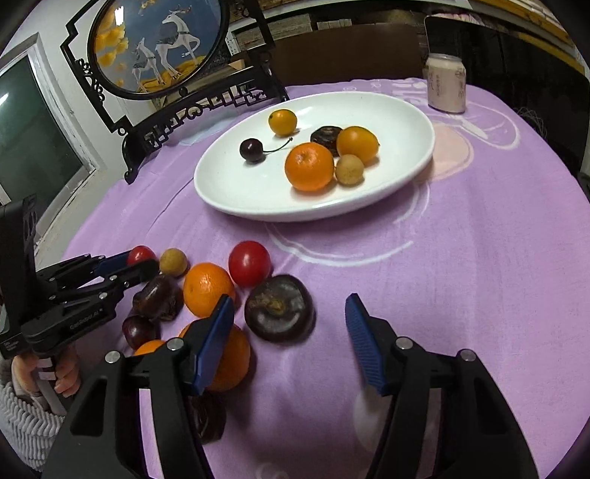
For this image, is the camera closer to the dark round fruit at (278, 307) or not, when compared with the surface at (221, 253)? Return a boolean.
True
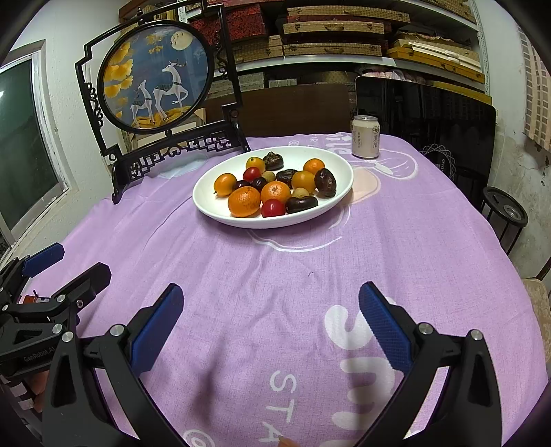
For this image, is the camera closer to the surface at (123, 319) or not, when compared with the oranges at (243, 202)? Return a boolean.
True
